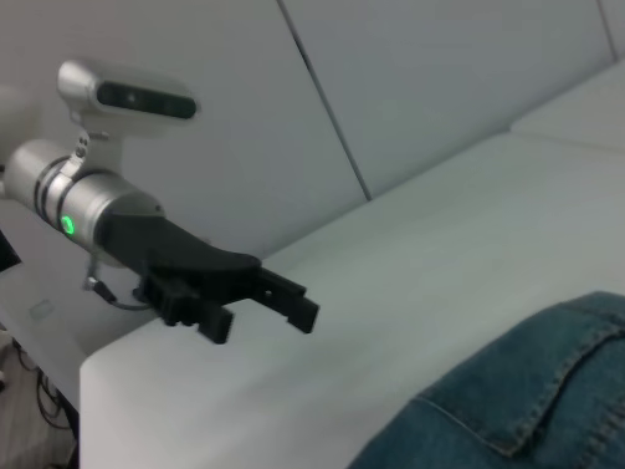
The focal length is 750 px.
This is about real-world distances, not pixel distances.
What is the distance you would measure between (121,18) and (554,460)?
62.6 cm

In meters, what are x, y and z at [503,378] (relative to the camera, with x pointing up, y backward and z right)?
(-0.089, -0.457, 0.117)

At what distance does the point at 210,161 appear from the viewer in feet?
2.86

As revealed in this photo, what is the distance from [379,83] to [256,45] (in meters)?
0.15

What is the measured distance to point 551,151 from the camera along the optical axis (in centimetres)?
82.0

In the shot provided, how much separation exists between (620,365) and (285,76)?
0.54 m

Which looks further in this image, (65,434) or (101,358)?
(65,434)

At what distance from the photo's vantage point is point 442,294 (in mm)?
641

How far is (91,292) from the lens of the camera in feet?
2.95

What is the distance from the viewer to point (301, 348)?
669mm

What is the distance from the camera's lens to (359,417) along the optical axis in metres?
0.53

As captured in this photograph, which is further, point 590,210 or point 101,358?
point 101,358

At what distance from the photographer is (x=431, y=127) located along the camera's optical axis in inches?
36.59

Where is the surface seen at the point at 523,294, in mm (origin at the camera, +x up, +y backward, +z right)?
(-47, -582, 165)

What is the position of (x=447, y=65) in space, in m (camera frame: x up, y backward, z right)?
(0.204, -0.906, 0.164)

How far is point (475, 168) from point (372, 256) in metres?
0.19

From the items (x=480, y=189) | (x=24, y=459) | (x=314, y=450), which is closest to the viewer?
(x=314, y=450)

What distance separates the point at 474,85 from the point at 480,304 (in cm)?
41.0

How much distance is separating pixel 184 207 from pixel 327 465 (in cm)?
45.3

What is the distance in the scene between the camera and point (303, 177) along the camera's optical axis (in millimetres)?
908

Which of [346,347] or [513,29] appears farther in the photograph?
[513,29]

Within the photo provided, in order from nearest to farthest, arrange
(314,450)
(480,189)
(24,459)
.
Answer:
(314,450) → (480,189) → (24,459)

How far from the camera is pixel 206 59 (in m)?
0.83
